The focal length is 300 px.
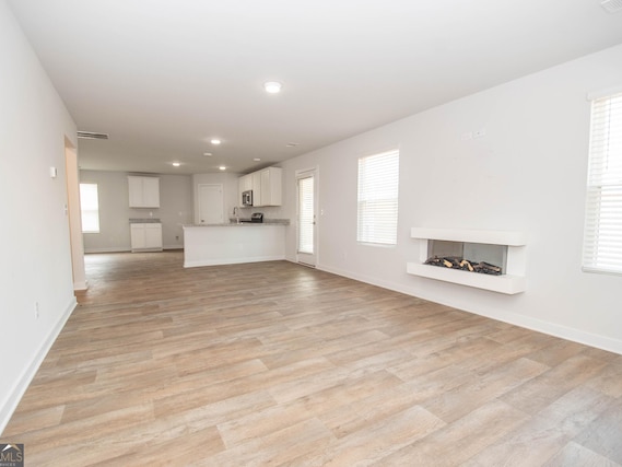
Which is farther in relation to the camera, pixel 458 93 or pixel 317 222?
pixel 317 222

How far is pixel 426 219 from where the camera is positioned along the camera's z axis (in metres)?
4.04

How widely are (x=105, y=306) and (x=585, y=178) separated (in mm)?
5197

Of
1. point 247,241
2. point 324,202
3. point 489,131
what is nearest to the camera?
point 489,131

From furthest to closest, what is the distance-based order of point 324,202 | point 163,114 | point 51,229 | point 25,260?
point 324,202 → point 163,114 → point 51,229 → point 25,260

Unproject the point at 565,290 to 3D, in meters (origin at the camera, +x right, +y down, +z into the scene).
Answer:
(2.34, 0.52, 2.83)

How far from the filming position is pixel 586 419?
1719 mm

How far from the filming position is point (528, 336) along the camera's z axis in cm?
287

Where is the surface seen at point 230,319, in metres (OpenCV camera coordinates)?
(-0.88, 0.93, 3.23)

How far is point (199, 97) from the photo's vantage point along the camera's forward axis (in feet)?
11.2

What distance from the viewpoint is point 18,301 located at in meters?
1.90

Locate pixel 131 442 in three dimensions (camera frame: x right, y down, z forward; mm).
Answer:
(-882, 1026, 1456)

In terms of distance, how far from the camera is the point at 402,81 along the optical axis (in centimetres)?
310

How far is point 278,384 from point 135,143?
17.9 ft

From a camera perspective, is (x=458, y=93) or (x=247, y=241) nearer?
(x=458, y=93)

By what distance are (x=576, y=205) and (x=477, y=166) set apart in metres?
1.01

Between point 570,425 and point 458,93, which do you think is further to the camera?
point 458,93

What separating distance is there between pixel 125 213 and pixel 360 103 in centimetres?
869

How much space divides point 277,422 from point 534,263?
286 cm

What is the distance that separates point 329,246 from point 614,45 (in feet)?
14.7

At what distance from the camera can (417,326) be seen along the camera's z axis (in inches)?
121

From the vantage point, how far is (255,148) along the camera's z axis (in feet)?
19.9

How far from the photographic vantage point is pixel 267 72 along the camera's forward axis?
2.85 metres
